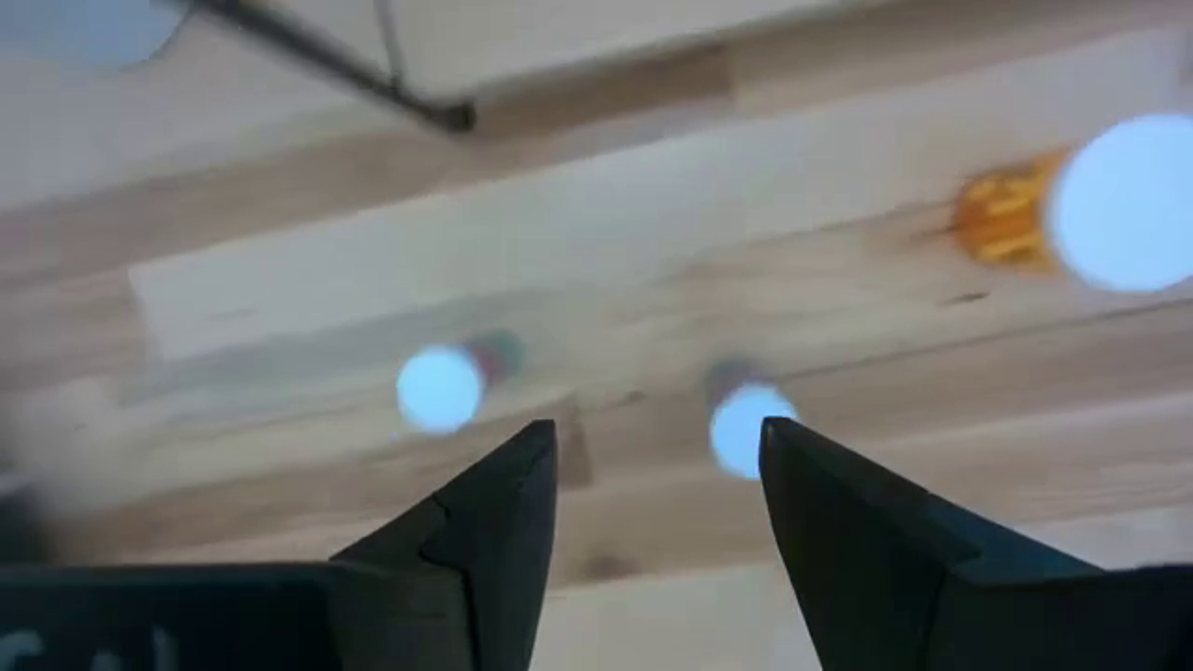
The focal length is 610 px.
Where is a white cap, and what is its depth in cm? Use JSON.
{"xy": [1121, 204], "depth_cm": 15.4}
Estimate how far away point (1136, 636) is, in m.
0.039
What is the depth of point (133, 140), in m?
0.255
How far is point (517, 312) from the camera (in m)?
0.245
